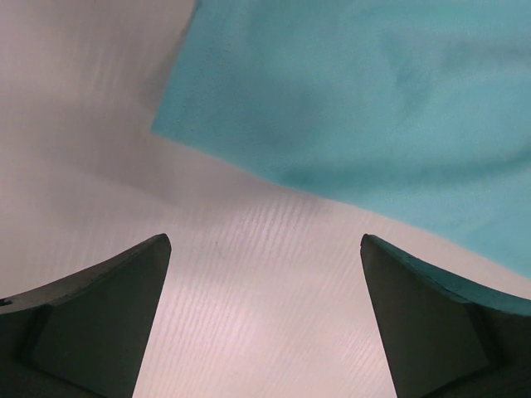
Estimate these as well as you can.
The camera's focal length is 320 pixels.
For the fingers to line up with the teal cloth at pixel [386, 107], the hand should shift six centimetres to the right.
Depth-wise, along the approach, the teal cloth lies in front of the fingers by six centimetres.
